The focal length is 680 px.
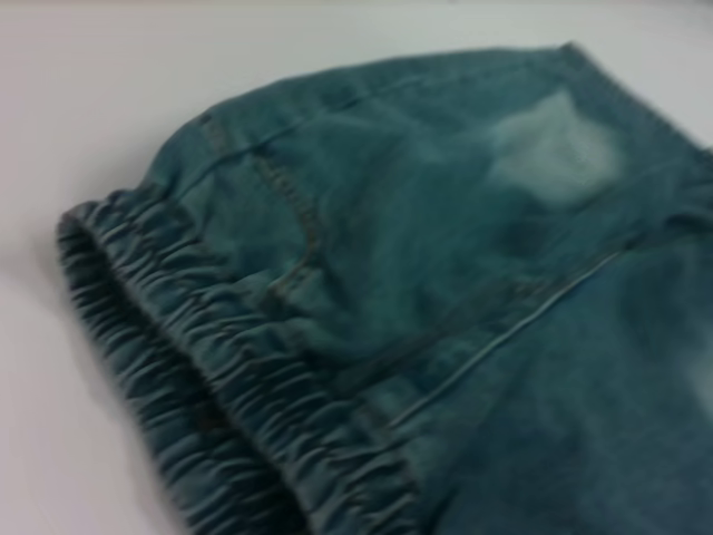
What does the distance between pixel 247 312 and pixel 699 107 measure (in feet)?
1.765

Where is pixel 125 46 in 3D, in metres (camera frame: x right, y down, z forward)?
(-0.130, -0.131, 0.399)

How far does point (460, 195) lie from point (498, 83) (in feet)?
0.610

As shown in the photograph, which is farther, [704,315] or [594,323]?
[704,315]

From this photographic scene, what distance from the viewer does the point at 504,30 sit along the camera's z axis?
60.3 cm

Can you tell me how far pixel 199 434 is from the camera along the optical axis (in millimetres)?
243

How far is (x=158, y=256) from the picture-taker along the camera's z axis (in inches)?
10.93

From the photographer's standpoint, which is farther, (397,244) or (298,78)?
(298,78)

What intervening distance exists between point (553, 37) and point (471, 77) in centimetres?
17.3

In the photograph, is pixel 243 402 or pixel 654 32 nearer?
pixel 243 402

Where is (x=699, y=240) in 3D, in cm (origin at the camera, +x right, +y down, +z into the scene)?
(22.0, -1.9, 43.2)

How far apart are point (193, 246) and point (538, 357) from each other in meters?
0.164

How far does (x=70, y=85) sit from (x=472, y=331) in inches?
9.59

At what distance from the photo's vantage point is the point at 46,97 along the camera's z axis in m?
0.348

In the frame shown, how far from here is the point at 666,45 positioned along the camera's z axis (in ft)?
2.367

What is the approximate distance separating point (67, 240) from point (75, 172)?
2.25 inches

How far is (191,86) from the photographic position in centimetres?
39.5

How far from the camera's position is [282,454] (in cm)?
23.5

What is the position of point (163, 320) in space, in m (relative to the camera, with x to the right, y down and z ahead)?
(-0.071, 0.019, 0.260)

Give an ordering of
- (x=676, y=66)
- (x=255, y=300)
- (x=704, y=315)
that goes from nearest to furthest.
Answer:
(x=255, y=300)
(x=704, y=315)
(x=676, y=66)

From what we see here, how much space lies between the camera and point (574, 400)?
310mm

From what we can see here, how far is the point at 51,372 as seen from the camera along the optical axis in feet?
0.826

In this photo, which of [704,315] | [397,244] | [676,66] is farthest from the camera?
[676,66]
